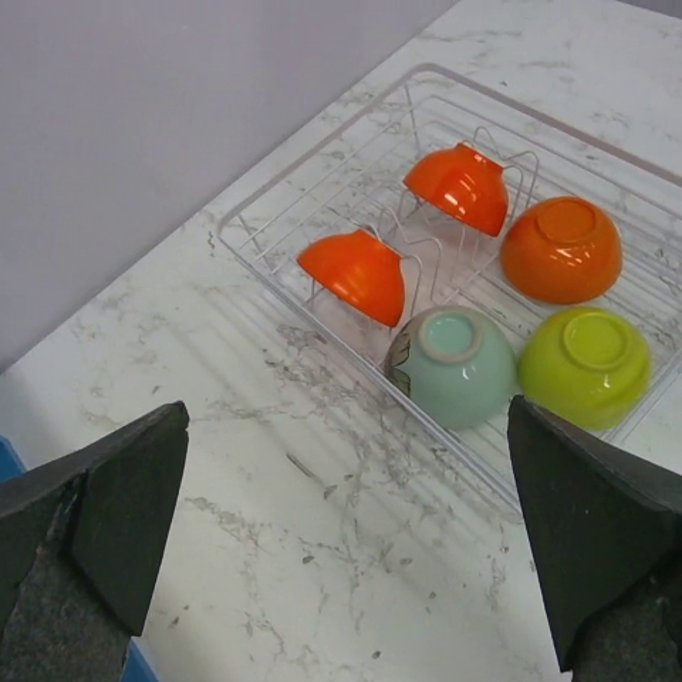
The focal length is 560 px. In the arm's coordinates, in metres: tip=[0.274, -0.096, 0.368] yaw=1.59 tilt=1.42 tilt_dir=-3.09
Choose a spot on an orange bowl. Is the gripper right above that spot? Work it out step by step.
Orange bowl: pixel (560, 256)
Spot straight below the gripper: (443, 586)
Offset right in the picture ≈ 0.134 m
Offset up in the picture ≈ 0.266 m
Picture right, in the arm's axes = (cos(yaw), sin(yaw)) = (cos(1.59), sin(1.59)) = (-0.019, 1.000)
Picture up, in the arm's axes = (-sin(yaw), cos(yaw)) = (-1.000, -0.019)
Move = offset right · picture right + offset up · picture up = 0.134 · (-0.019, 1.000) + 0.266 · (-1.000, -0.019) = (-0.269, 0.129) m
New position = tip + move = (0.274, -0.096) + (-0.269, 0.129) = (0.005, 0.033) m
Distance to move = √((-0.269)² + 0.129²) = 0.298 m
Lined up (within 0.02 m)? 0.298 ≥ 0.02, so no
